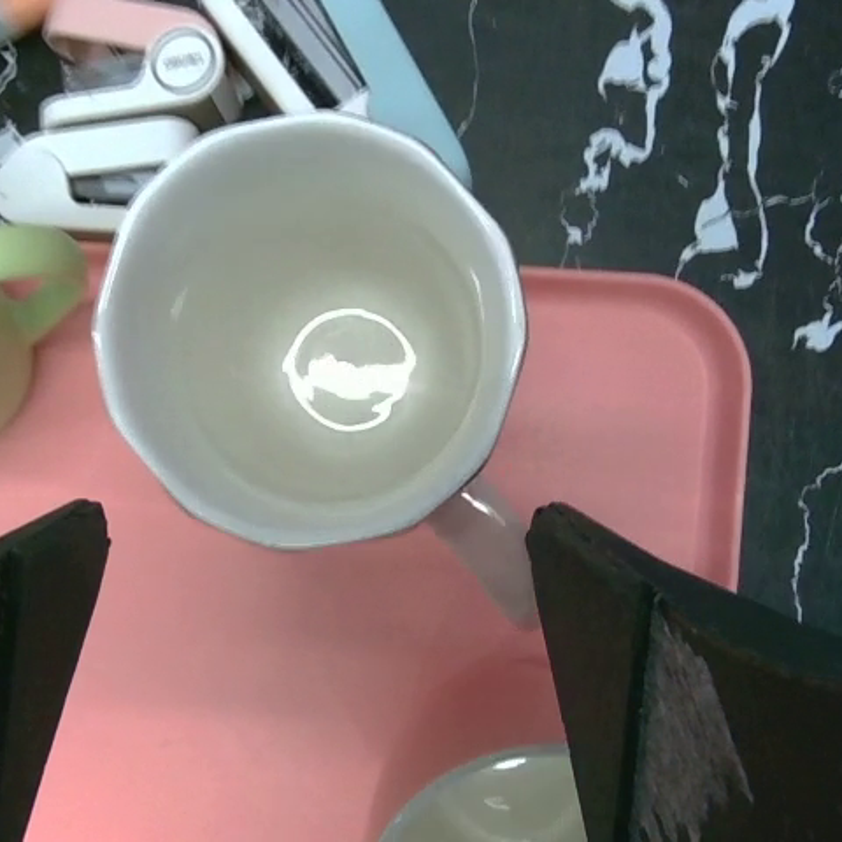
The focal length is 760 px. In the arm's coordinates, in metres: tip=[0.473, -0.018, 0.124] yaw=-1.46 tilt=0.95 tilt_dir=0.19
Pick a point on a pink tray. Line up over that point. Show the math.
Pink tray: pixel (271, 658)
Going straight down, the gripper lands at: (361, 505)
Offset right in the picture ≈ -0.031 m
Offset up in the picture ≈ -0.051 m
Picture right, in the arm's axes = (cos(yaw), sin(yaw)) = (cos(-1.46), sin(-1.46)) = (0.111, -0.994)
Picture up, in the arm's axes = (-sin(yaw), cos(yaw)) = (0.994, 0.111)
Move = offset right × picture right + offset up × picture up = -0.031 × (0.111, -0.994) + (-0.051) × (0.994, 0.111) = (-0.054, 0.025) m
Goal = tip + move = (0.473, -0.018) + (-0.054, 0.025) = (0.419, 0.007) m
Distance to move = √((-0.054)² + 0.025²) = 0.060 m
Lined up before moving (within 0.02 m)? 0.060 ≥ 0.02, so no
